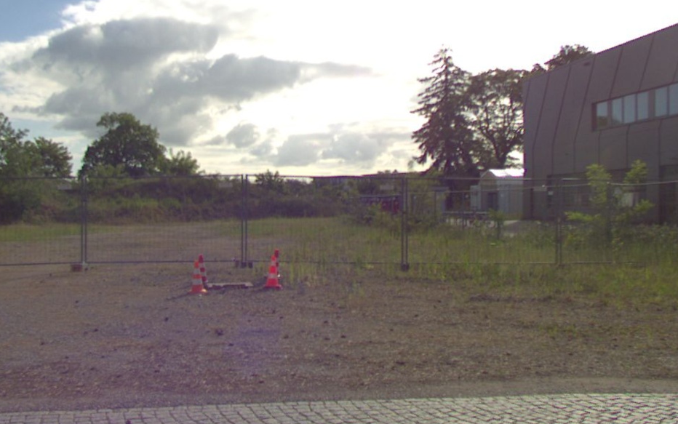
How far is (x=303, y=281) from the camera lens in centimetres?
1306

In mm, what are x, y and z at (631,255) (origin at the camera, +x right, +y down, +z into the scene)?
(6727, 982, 17826)

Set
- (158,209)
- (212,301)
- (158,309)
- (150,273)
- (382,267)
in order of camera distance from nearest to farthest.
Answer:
(158,309)
(212,301)
(150,273)
(382,267)
(158,209)

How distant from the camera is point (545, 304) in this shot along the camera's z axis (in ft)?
35.9

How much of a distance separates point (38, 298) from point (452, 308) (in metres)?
6.35

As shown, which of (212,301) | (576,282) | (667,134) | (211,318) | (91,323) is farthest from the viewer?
(667,134)

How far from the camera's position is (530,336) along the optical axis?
8.52 meters

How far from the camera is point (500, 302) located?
11.1 m

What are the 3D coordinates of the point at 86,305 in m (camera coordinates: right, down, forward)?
(-3.72, 1.35, 10.30)

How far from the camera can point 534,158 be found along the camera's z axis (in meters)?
53.1

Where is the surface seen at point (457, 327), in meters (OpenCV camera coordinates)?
(1.38, 1.34, 8.89)

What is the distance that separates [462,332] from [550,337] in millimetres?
966

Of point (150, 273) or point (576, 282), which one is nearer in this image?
point (576, 282)

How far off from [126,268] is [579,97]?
123 feet

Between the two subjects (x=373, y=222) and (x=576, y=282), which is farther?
(x=373, y=222)

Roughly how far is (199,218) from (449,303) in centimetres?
5603

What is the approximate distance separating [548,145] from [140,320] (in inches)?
1782

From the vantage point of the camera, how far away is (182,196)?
6890 centimetres

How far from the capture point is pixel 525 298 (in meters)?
11.3

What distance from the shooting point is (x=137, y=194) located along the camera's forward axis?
220 feet

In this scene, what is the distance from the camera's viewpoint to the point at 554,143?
5008 cm

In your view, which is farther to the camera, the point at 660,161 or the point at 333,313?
the point at 660,161

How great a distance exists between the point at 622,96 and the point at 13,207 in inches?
1562
